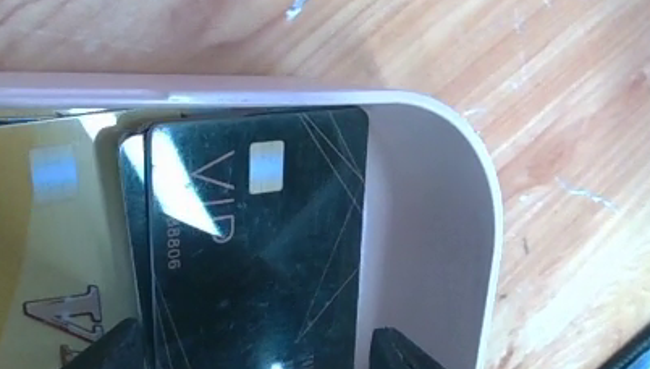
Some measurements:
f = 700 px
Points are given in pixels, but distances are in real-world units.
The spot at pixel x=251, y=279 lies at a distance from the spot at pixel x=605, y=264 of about 0.171 m.
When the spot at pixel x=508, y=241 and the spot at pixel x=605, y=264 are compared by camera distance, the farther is the spot at pixel x=605, y=264.
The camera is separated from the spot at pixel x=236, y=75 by 0.161 m.
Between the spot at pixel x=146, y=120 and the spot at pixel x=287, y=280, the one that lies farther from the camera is the spot at pixel x=287, y=280.
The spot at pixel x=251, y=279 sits 0.148 m from the camera.
